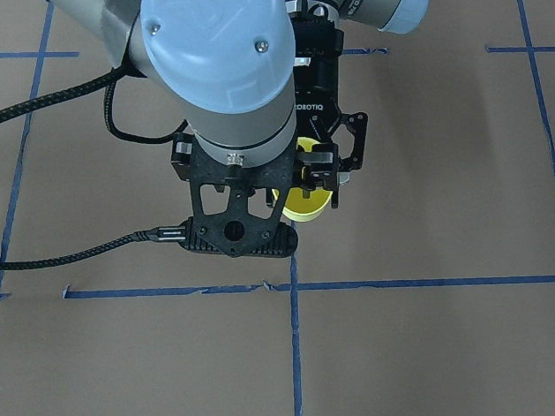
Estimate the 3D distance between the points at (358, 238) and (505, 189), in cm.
23.8
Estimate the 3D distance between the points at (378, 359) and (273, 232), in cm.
41.1
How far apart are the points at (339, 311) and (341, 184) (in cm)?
22.8
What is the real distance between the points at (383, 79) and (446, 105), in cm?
11.0
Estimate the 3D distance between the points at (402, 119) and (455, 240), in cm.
21.3
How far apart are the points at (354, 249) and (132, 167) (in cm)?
34.9
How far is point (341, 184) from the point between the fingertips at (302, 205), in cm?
4.8
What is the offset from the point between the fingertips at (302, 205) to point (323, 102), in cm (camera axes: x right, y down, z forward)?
2.3, -11.3, 0.5
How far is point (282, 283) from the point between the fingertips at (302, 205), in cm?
20.3
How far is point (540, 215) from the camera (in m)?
0.895
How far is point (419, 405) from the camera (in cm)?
77.8
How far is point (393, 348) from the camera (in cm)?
80.8
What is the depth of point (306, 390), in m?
0.779
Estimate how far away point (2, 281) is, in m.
0.818
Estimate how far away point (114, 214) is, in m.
0.870
